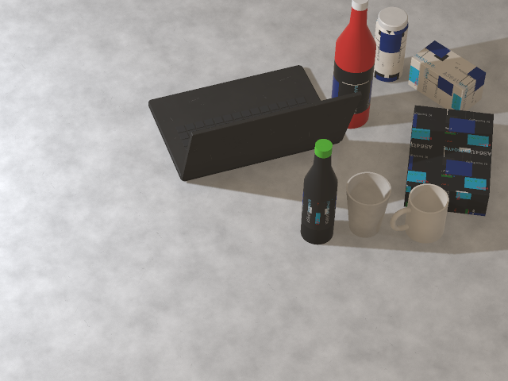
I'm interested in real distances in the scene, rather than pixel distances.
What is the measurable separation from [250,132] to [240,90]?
279mm

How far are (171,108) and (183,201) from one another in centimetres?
23.2

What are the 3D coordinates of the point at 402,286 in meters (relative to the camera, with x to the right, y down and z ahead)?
(0.264, 0.170, 2.827)

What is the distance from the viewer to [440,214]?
112.00 inches

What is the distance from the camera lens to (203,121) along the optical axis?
3.071 m

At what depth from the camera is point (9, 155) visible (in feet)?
9.901

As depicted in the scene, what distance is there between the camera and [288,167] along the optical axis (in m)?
3.013

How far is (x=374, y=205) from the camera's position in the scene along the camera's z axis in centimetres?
281.8

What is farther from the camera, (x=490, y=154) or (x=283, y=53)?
(x=283, y=53)

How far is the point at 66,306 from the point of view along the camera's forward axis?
278.0cm

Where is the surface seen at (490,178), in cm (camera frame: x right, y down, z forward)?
(43.4, -2.3, 292.5)

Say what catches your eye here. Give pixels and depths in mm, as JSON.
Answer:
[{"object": "laptop", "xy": [252, 132], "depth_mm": 2867}, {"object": "jar", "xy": [390, 44], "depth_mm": 3087}]

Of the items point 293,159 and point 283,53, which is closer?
point 293,159

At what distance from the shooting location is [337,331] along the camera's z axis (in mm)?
2757

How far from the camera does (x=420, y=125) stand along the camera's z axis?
3011mm

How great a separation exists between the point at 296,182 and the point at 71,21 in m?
0.633

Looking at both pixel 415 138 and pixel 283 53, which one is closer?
pixel 415 138

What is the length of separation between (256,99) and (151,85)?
21.4cm
